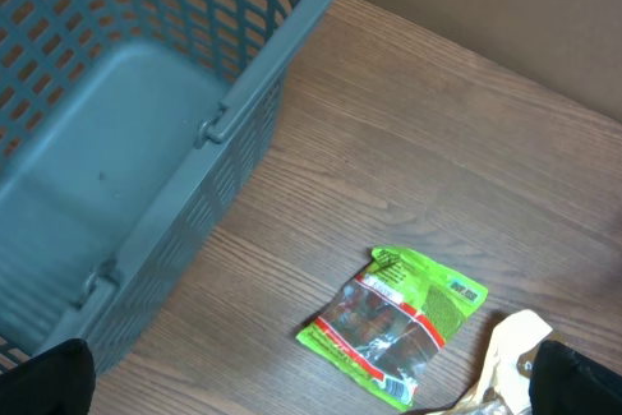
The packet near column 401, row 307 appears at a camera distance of 17.5 in.
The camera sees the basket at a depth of 20.0 in.
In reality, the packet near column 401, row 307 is 4.8 in wide.
